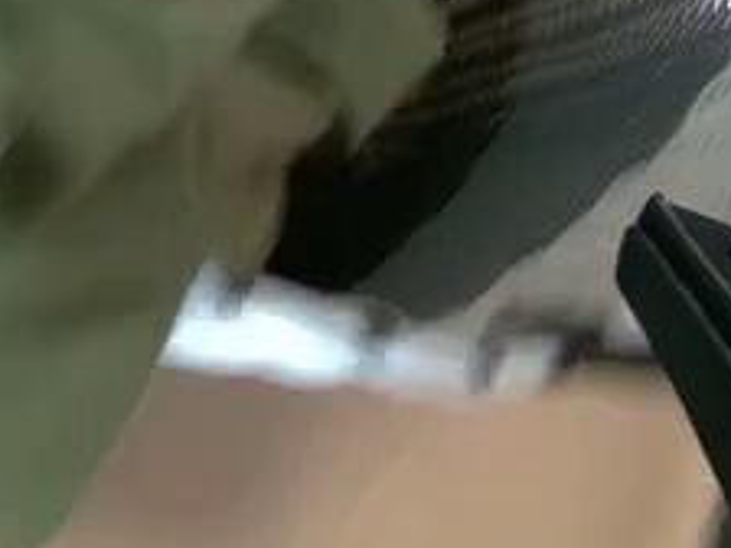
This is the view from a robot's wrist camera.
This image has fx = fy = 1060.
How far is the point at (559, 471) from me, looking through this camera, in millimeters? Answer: 759 mm
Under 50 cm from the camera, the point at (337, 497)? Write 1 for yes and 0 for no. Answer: 0
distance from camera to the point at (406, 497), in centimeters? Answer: 70.4 cm
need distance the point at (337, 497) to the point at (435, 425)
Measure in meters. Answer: 0.081 m
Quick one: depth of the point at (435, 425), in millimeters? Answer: 710 mm
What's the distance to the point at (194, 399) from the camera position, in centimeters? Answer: 64.8 cm
